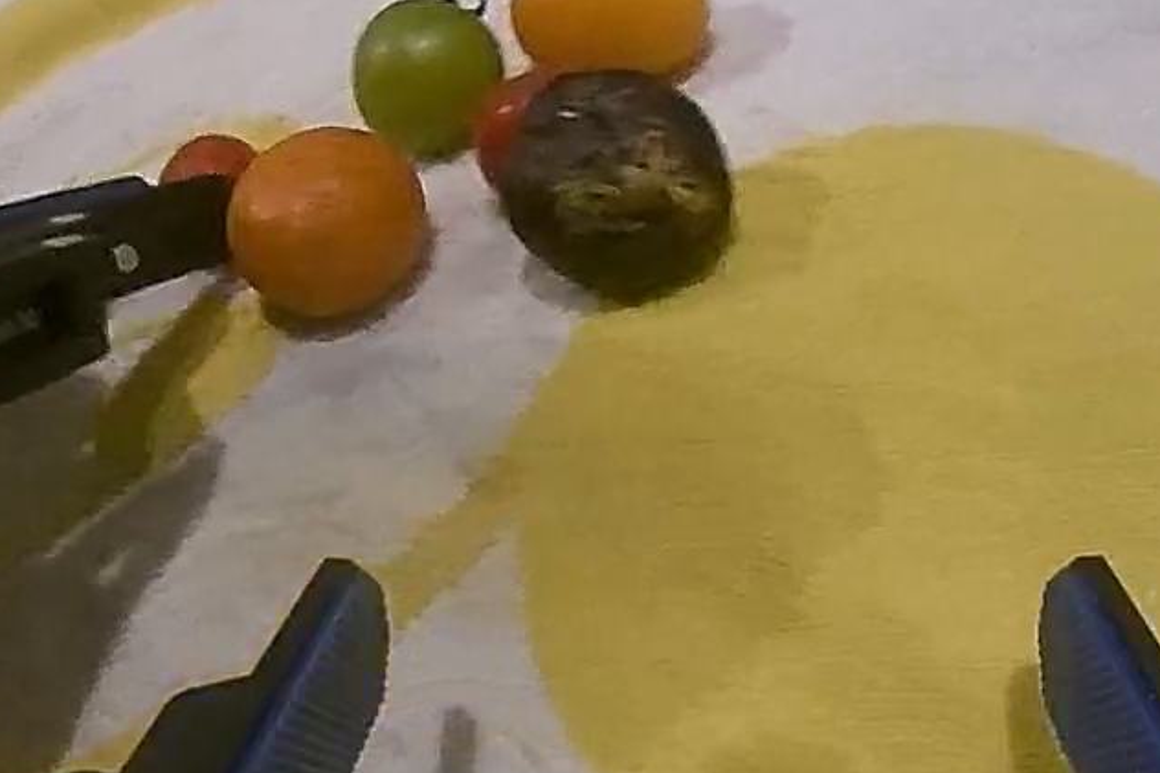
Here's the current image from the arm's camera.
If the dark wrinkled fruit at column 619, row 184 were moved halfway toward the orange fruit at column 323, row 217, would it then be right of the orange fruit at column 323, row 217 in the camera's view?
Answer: yes
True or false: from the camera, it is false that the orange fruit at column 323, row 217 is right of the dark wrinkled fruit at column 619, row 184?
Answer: true
